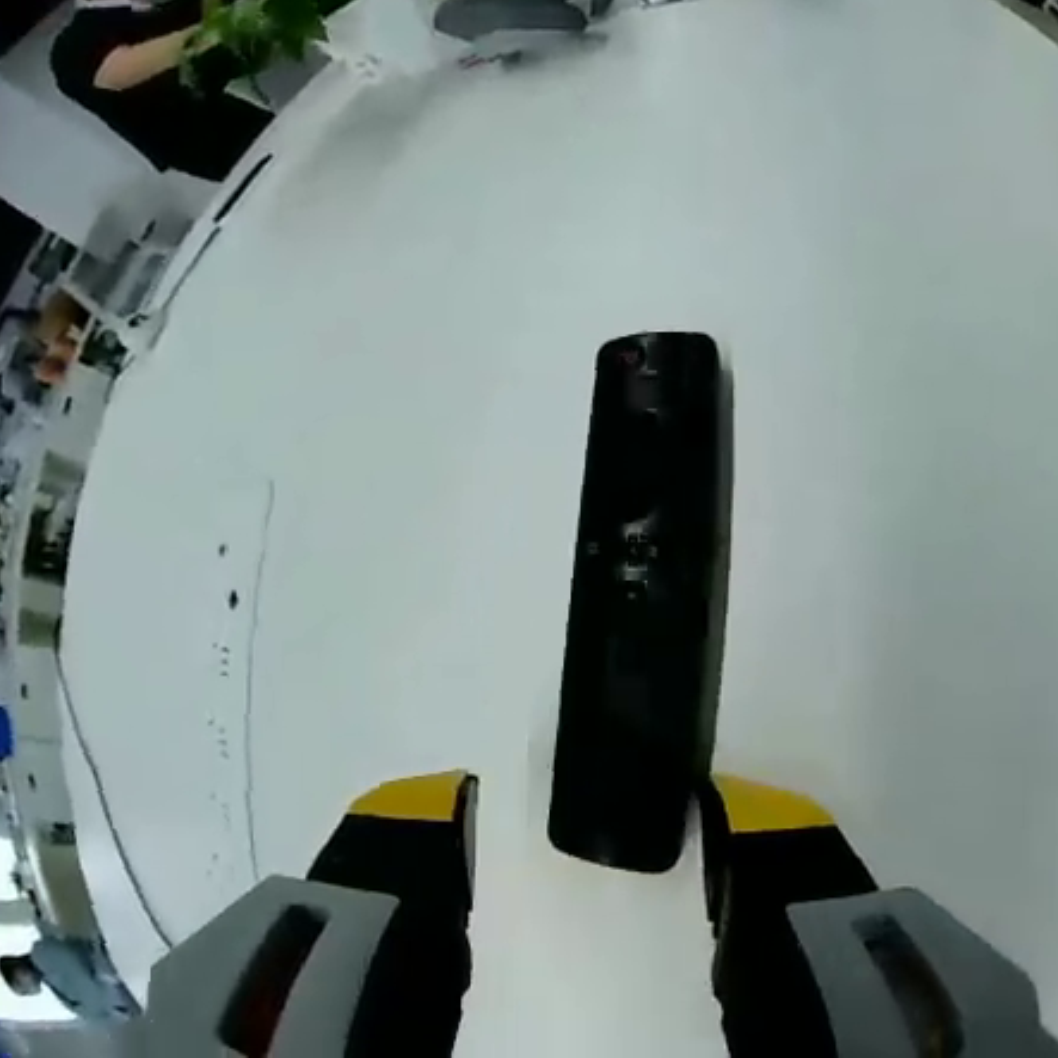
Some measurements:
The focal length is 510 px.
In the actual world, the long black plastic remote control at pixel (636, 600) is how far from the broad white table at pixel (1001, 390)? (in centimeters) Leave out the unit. 13.2
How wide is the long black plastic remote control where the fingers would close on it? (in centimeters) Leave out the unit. 4.0
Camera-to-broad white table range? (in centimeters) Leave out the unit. 11.6
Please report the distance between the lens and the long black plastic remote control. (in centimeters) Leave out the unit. 12.6
